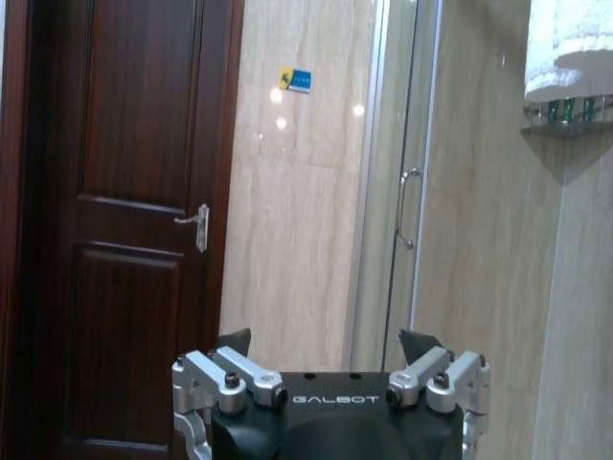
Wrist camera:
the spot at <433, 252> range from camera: 1.29 m
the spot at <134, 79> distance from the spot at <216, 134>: 0.37 m
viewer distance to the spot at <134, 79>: 1.26 m
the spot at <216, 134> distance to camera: 1.29 m
